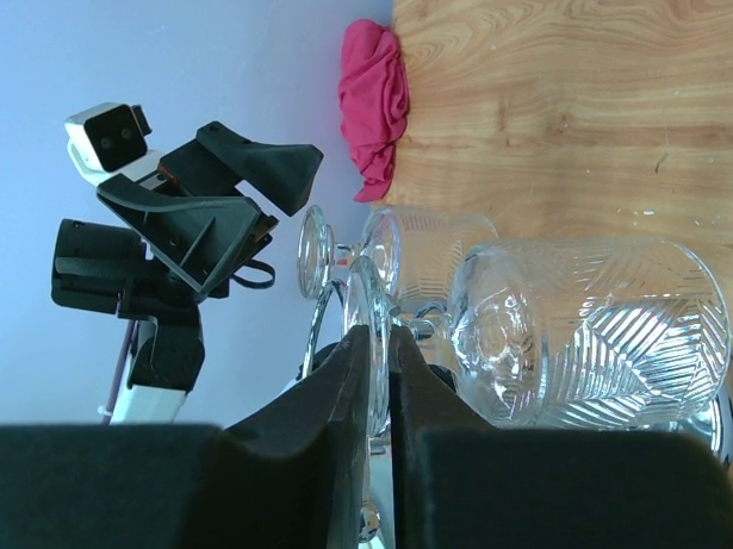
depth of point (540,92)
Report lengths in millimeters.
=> 463
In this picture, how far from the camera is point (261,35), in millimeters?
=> 768
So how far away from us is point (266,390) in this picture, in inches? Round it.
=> 36
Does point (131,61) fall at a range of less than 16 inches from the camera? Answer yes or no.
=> No.
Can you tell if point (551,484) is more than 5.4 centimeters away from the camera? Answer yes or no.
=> No.
